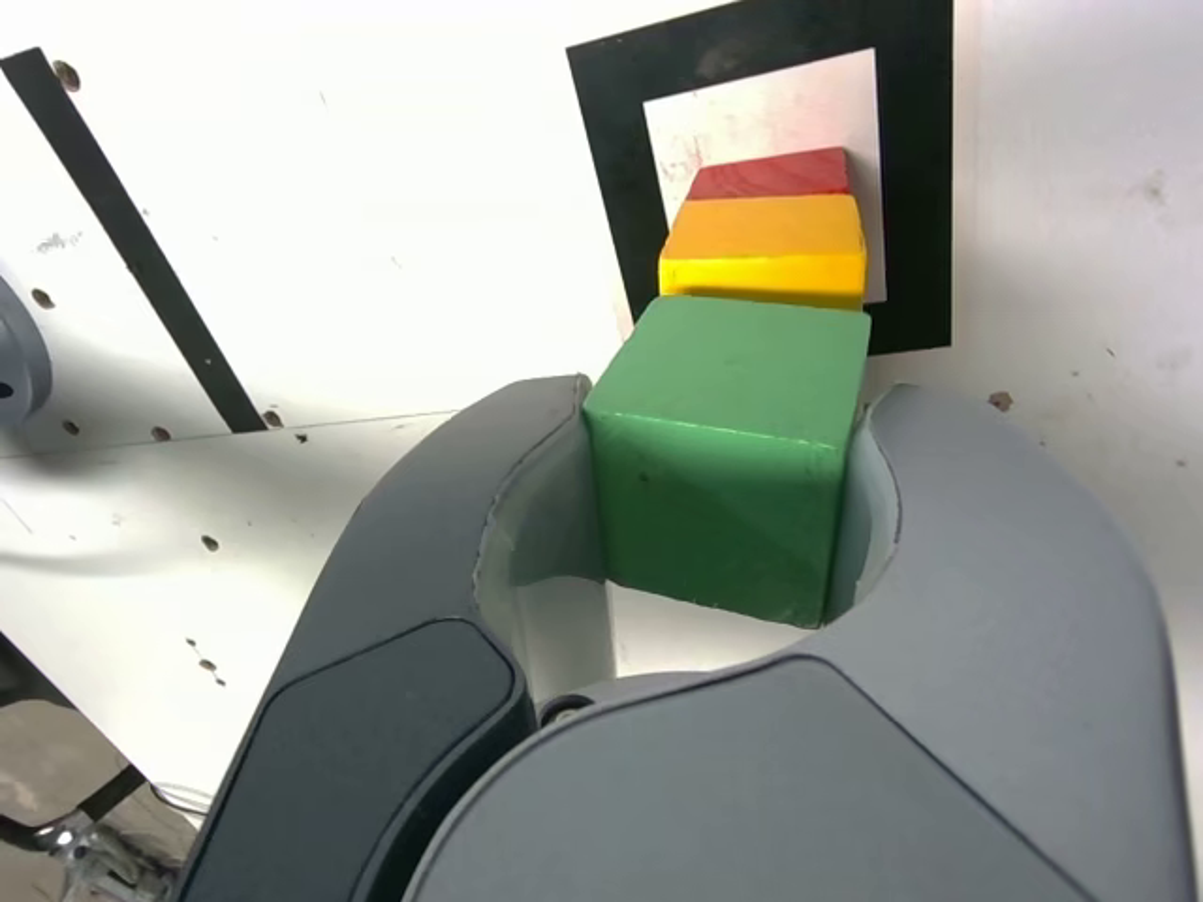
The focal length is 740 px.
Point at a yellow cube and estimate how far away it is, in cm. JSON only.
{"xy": [765, 252], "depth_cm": 14.3}
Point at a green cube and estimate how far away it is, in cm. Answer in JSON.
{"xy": [730, 461], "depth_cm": 10.4}
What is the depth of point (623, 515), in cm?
11.6
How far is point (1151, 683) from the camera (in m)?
0.060
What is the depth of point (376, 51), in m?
0.213
